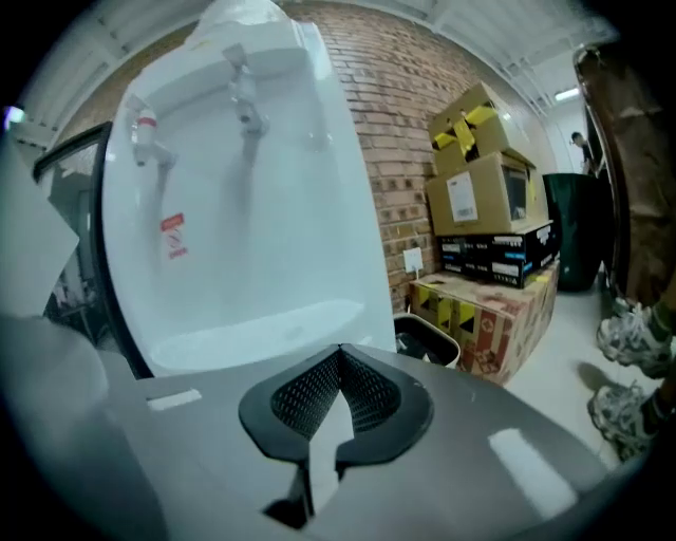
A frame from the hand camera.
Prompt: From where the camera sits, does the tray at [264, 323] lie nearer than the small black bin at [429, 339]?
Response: yes

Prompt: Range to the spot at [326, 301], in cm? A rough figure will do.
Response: 16 centimetres

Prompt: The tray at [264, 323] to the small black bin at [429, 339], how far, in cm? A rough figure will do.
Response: 47 centimetres

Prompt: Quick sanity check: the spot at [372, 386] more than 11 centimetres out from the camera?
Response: no

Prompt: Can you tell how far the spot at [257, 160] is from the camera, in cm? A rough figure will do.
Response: 13 centimetres

